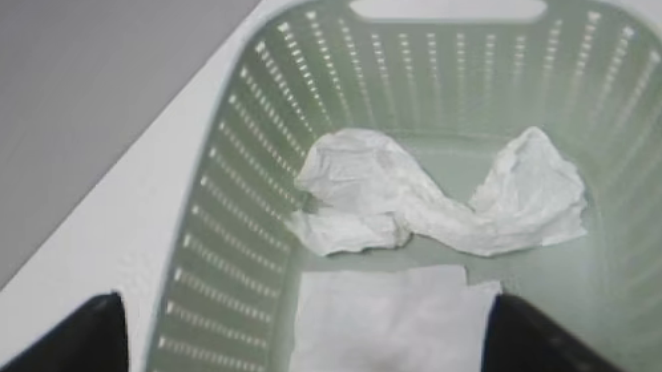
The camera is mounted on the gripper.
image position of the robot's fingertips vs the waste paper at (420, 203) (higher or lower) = lower
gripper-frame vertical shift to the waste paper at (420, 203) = down: 4 cm
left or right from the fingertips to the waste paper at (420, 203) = right
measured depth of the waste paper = 29 cm
